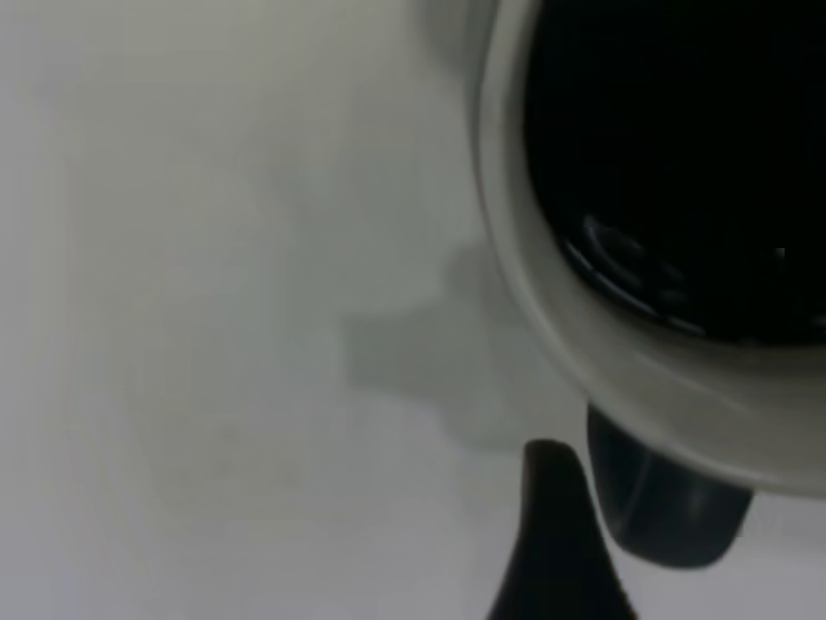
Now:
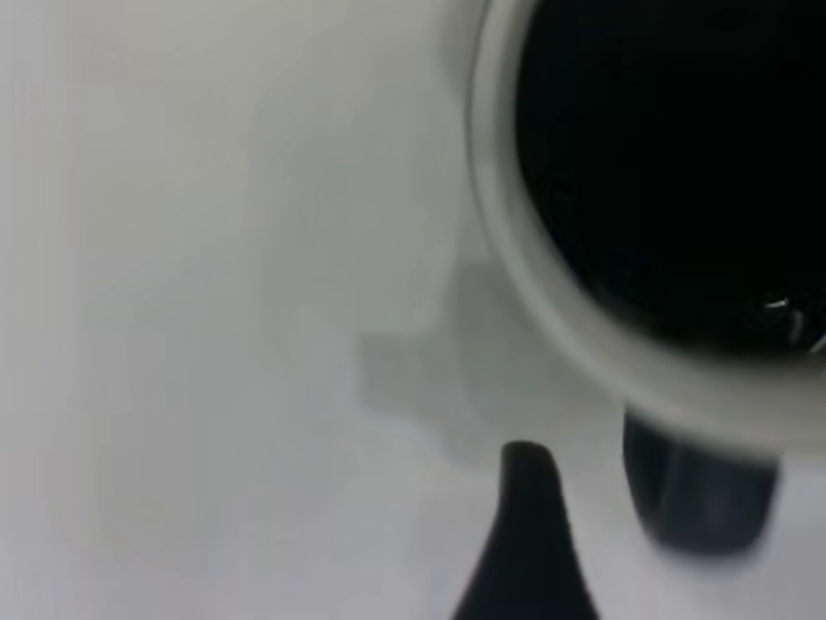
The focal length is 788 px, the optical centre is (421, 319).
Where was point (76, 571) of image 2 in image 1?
out of view
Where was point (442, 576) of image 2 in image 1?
out of view
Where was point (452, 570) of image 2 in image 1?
out of view
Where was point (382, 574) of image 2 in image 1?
out of view
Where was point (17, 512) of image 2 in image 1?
out of view
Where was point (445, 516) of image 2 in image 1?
out of view
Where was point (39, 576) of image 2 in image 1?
out of view
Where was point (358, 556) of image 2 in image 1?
out of view
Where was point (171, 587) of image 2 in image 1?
out of view
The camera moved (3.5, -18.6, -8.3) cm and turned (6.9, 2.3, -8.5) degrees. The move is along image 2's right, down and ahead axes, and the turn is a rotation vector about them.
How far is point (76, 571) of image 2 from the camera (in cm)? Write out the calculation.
In image 1: out of view, so can't triangulate
Depth ≈ 27.4 cm
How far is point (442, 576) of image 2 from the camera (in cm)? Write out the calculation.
In image 1: out of view, so can't triangulate
Depth ≈ 24.7 cm
